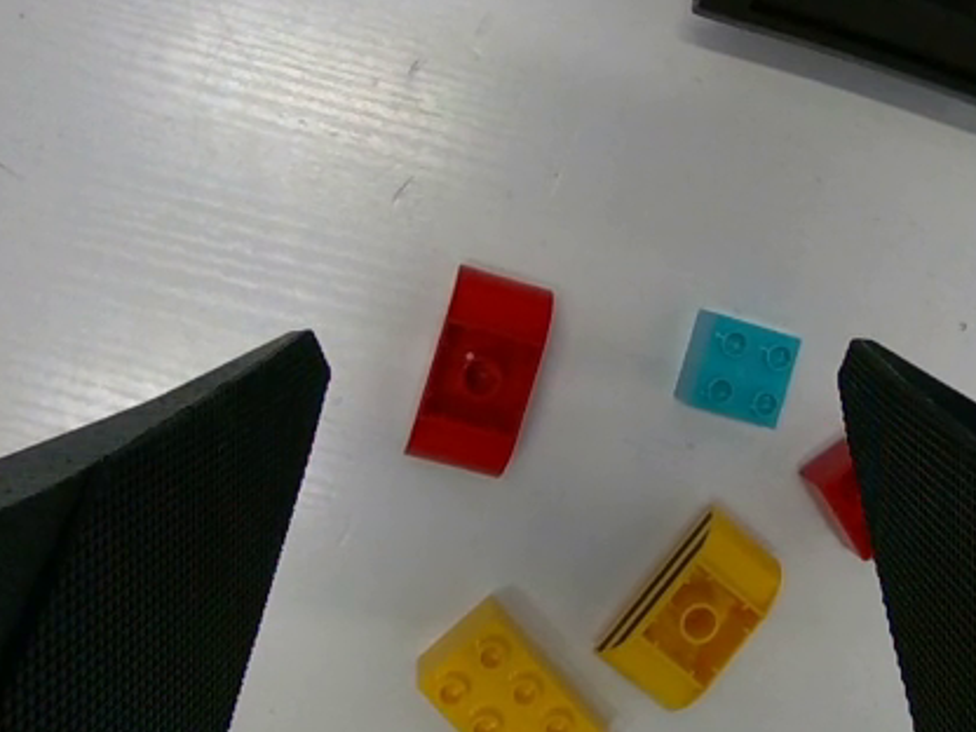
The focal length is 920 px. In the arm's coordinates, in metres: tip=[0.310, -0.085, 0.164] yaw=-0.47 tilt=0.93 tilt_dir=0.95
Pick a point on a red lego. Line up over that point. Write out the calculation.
Red lego: pixel (500, 320)
Going straight down, the gripper lands at: (507, 317)
Error right in the picture: about -0.002 m
Error up in the picture: about -0.001 m
Picture right, in the arm's axes = (cos(yaw), sin(yaw)) = (cos(-0.47), sin(-0.47)) = (0.892, -0.453)
Picture up, in the arm's axes = (-sin(yaw), cos(yaw)) = (0.453, 0.892)
Move = error right * picture right + error up * picture up = -0.002 * (0.892, -0.453) + (-0.001) * (0.453, 0.892) = (-0.002, 0.000) m
New position = tip + move = (0.310, -0.085) + (-0.002, 0.000) = (0.308, -0.085) m
Length of the move = sqrt((-0.002)^2 + 0.000^2) = 0.002 m
Lined up to begin with (within 0.02 m)? 0.002 < 0.02, so yes
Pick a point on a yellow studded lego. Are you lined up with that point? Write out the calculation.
Yellow studded lego: pixel (484, 674)
Going straight down, the gripper lands at: (507, 317)
Error right in the picture: about -0.004 m
Error up in the picture: about -0.111 m
Picture right, in the arm's axes = (cos(yaw), sin(yaw)) = (cos(-0.47), sin(-0.47)) = (0.892, -0.453)
Picture up, in the arm's axes = (-sin(yaw), cos(yaw)) = (0.453, 0.892)
Move = error right * picture right + error up * picture up = -0.004 * (0.892, -0.453) + (-0.111) * (0.453, 0.892) = (-0.054, -0.097) m
New position = tip + move = (0.310, -0.085) + (-0.054, -0.097) = (0.256, -0.182) m
Length of the move = sqrt((-0.054)^2 + (-0.097)^2) = 0.111 m
Lined up (within 0.02 m)? 0.111 >= 0.02, so no
